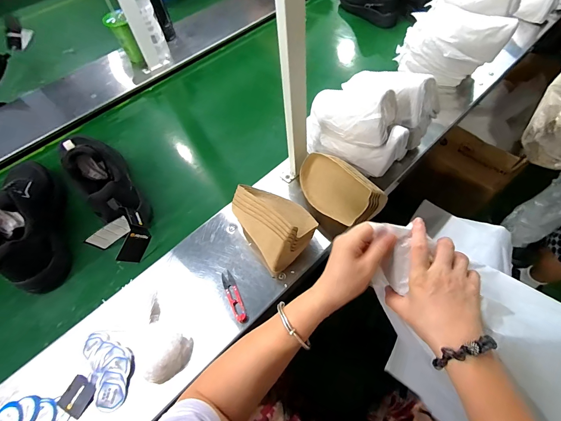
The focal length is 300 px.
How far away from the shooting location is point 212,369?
0.384 metres

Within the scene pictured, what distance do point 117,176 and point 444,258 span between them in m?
0.623

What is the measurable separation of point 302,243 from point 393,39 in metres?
0.918

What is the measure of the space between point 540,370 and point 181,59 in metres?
1.156

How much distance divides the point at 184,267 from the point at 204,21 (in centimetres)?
95.0

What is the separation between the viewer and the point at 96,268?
0.635 m

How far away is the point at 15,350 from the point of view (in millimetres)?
580

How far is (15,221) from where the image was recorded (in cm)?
60.8

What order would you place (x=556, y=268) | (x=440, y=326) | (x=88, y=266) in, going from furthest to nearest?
(x=556, y=268) → (x=88, y=266) → (x=440, y=326)

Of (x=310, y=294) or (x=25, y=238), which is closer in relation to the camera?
(x=310, y=294)

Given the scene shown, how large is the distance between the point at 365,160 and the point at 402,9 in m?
0.731

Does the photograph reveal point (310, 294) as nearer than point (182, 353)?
Yes

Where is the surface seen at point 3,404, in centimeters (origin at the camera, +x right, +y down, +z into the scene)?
(-45.9, 32.4, 49.8)

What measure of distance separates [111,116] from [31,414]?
2.448 ft

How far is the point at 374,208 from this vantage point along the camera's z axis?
1.911 ft

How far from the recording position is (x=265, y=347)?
14.47 inches

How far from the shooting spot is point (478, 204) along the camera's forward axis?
1216 mm

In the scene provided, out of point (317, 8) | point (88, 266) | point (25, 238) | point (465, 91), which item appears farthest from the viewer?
point (317, 8)

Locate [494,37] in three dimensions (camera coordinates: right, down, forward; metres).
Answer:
(0.517, -0.417, 0.706)

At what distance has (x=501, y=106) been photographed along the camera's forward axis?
1.296m

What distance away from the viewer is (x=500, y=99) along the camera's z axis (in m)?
1.321

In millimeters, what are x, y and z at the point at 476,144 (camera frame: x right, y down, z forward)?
(712, -240, 1061)

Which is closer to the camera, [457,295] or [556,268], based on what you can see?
[457,295]
